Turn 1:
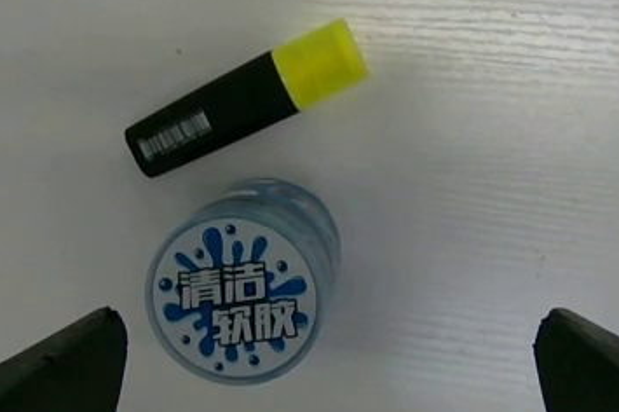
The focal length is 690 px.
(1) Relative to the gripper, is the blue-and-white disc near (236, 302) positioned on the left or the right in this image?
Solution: left
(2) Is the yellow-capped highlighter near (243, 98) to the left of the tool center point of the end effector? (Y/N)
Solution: Y
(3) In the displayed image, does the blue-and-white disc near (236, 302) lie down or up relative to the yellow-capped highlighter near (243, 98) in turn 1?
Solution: down
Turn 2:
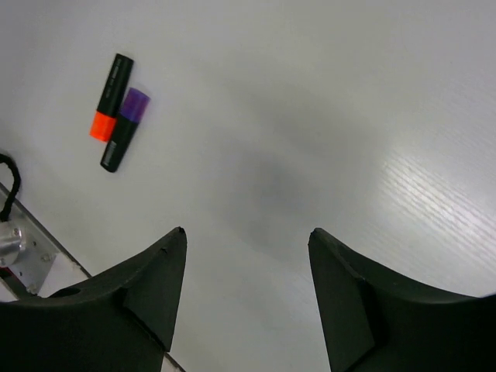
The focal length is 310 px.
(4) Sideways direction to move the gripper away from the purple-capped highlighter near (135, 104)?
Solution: right
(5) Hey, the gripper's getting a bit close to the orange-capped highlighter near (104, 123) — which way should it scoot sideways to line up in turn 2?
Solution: left
